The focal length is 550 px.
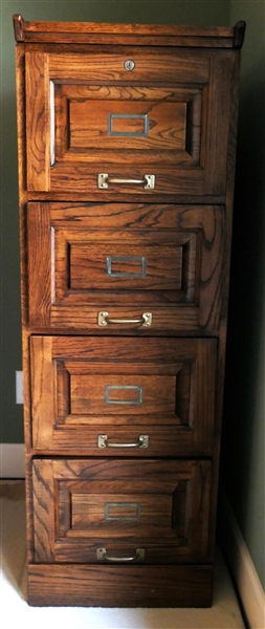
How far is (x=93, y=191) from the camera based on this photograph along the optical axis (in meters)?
1.14

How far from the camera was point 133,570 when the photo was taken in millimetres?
1330

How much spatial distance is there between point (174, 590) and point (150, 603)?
7 cm

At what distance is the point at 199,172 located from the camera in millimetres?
1131

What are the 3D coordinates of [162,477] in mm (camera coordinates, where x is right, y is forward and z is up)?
(71, 1283, -380)

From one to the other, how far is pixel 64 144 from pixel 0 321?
0.79 metres

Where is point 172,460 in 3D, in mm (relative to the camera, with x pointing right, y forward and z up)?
(92, 1271, -338)

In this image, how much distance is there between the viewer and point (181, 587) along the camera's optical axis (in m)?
1.35

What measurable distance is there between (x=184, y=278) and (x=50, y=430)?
1.50 ft

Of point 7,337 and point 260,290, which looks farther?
point 7,337

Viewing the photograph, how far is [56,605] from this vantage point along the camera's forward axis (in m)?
1.36

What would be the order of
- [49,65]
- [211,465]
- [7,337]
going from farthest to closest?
[7,337] → [211,465] → [49,65]

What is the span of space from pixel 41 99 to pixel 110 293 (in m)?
0.42

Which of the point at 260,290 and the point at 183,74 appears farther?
the point at 260,290

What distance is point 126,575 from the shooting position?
1333 mm

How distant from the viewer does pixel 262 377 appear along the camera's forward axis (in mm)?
1266

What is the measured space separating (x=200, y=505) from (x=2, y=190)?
107 centimetres

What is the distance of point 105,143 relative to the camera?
1.12m

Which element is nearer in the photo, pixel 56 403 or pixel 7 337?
pixel 56 403

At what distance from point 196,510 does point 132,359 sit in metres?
0.40

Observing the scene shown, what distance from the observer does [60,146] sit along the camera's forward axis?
1.12 metres

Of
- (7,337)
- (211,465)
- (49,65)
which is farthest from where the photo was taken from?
(7,337)

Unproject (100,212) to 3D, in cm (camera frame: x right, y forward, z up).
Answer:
(-7, 115, 21)
